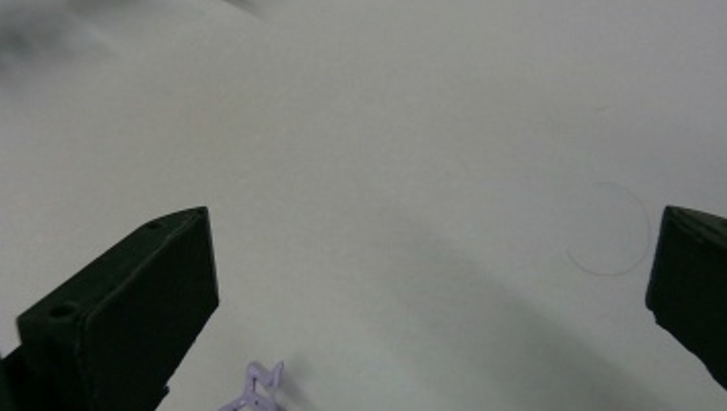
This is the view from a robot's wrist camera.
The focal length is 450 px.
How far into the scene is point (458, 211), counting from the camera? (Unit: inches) About 6.7 inches
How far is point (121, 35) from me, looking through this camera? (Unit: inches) About 13.1 inches
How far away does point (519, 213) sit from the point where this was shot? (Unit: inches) About 6.4 inches
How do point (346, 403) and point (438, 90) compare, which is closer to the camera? Point (346, 403)
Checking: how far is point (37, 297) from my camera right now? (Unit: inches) About 8.0 inches
